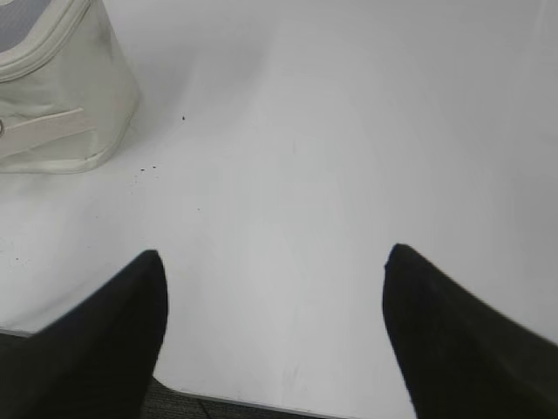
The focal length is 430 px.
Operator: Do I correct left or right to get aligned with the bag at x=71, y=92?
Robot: left
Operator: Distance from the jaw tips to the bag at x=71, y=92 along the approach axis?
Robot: 24.5 centimeters
